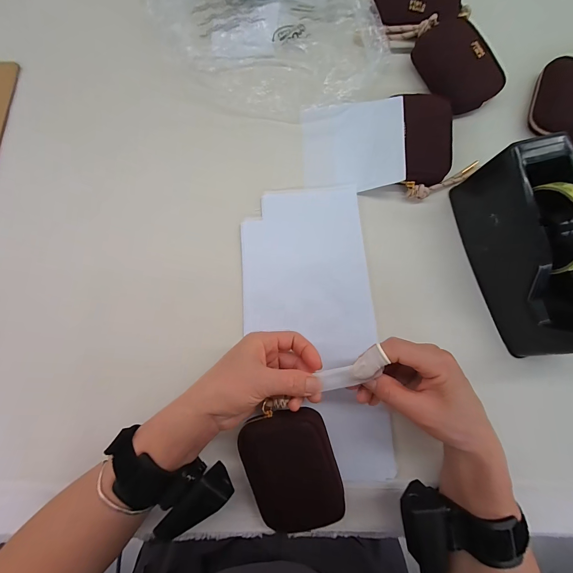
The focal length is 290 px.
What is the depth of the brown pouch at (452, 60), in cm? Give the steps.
Endpoints: (431, 27), (482, 105)
True size ≈ 11.7 cm
Size in pixels = √((482 - 431)² + (105 - 27)²) = 93 px
Depth = focal length · true size / size in pixels = 290 · 11.7 / 93 = 36.5 cm
